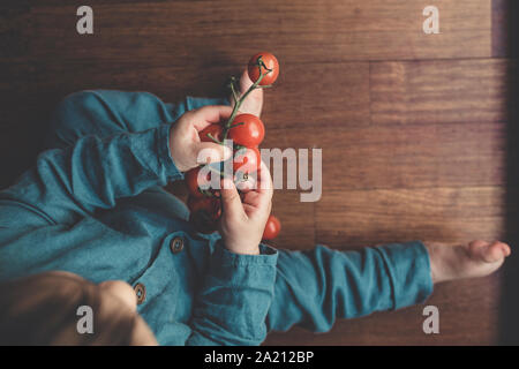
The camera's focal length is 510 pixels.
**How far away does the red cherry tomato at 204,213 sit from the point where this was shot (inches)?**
Around 20.6 inches.

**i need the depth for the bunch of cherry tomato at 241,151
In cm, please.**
Around 46.0 centimeters.

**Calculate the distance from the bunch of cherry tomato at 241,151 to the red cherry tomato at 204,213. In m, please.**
Around 0.096 meters.

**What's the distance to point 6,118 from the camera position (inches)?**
Around 25.8 inches.

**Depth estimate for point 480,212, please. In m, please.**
Around 0.651 meters.

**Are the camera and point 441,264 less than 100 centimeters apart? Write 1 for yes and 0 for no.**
1

